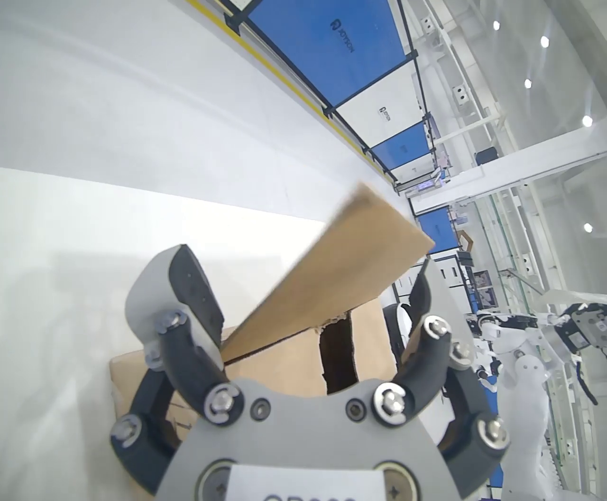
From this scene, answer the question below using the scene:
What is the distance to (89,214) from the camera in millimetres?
212

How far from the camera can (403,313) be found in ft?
7.402

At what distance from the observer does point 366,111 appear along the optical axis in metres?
2.939

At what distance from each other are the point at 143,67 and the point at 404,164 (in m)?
4.877

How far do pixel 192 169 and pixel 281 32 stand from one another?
1576 mm

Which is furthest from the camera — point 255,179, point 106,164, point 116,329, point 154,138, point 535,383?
point 255,179

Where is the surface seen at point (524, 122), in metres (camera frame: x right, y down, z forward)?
(5.564, -3.318, 5.391)

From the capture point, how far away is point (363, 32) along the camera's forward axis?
188.9 cm

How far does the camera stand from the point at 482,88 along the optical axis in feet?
17.830

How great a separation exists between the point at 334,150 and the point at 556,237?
7305mm

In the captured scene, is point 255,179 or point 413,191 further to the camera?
point 413,191

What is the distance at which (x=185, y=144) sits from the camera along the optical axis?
1.052 metres

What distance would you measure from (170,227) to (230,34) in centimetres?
204.7

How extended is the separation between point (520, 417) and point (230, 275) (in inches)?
25.38

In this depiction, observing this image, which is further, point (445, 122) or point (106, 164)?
point (445, 122)

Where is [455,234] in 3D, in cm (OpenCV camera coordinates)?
(428.5, -46.9, 661.3)

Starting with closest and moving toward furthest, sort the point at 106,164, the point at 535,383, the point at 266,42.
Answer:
the point at 535,383, the point at 106,164, the point at 266,42

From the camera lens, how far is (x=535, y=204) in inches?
236.42

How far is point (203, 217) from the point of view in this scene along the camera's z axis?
12.69 inches

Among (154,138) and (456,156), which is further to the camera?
(456,156)

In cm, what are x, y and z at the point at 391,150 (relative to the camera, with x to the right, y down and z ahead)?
(150.9, -183.7, 413.1)

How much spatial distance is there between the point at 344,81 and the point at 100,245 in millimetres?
2898

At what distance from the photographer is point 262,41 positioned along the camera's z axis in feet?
5.924
